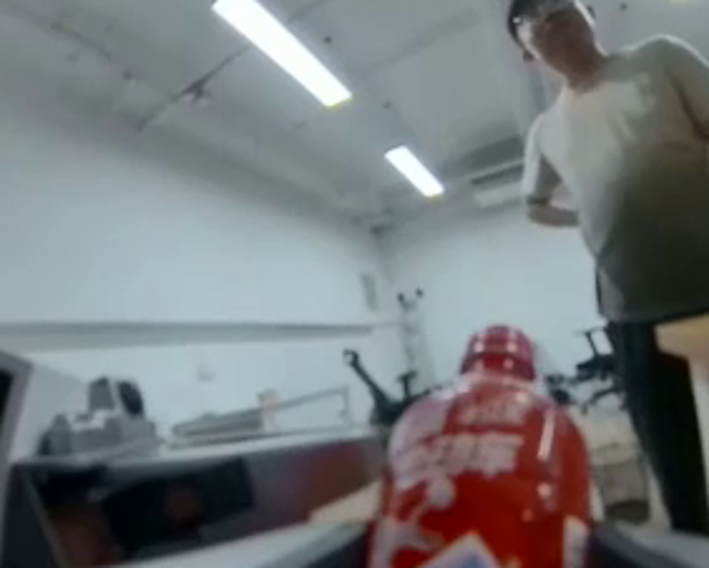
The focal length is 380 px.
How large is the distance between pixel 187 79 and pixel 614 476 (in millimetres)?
3809

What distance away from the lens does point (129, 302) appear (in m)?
2.681

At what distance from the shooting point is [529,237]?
16.171 feet

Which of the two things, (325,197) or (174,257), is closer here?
(174,257)

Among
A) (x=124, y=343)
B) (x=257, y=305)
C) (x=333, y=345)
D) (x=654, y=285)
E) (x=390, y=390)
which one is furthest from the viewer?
(x=390, y=390)

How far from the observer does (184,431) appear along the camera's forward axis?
2.611 meters

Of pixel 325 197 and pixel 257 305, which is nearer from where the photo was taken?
pixel 257 305

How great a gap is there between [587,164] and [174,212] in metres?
3.235

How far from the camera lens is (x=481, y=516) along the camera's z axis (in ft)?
0.261

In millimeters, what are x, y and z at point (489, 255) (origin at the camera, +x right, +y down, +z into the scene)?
(1912, -458, 5235)

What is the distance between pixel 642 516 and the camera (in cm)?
91.0

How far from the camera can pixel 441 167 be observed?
518.9 cm

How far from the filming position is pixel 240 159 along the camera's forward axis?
3.919 metres

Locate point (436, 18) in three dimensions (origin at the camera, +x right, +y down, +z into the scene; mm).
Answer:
(538, -2228, 2847)

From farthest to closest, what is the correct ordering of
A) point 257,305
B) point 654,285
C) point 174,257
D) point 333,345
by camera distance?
point 333,345
point 257,305
point 174,257
point 654,285

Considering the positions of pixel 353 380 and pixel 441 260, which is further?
pixel 441 260

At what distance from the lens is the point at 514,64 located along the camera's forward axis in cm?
319.3

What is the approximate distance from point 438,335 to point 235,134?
148.53 inches

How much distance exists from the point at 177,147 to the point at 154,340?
5.492ft

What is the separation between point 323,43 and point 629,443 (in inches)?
138.39

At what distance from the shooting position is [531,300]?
477.5 cm

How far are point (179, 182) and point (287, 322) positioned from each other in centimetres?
166.8

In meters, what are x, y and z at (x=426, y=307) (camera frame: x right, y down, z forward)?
(1.080, 0.354, 5.722)
